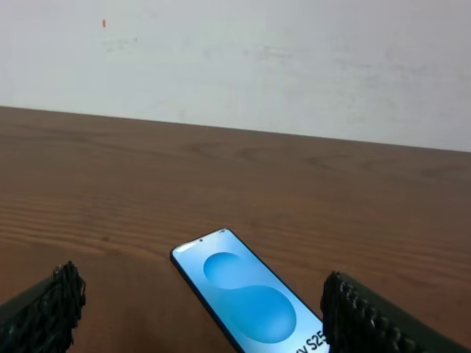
Input: how far from the phone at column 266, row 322 are the gripper tips right now
Measure in centimeters. Just the number.
Output: 19.3
